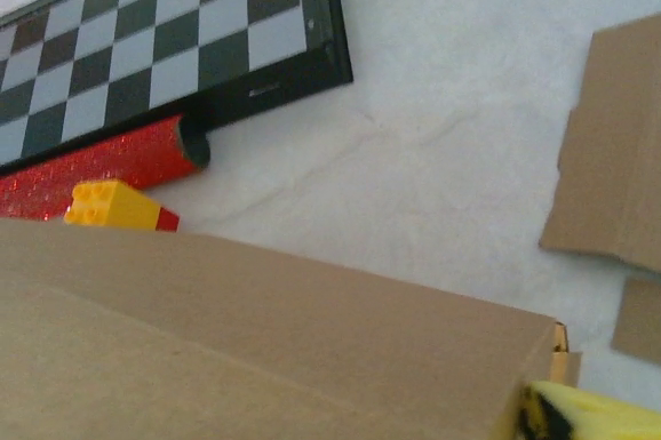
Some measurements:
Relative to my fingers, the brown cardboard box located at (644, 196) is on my right.
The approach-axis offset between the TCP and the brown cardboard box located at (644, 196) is 127 millimeters.
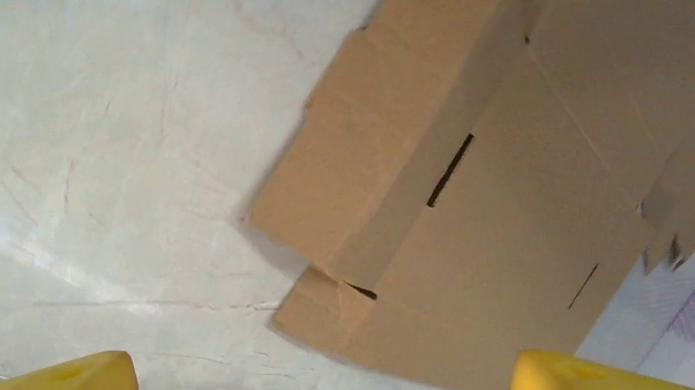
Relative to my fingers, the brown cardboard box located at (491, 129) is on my right.
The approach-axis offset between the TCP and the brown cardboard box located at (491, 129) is 151 millimeters.
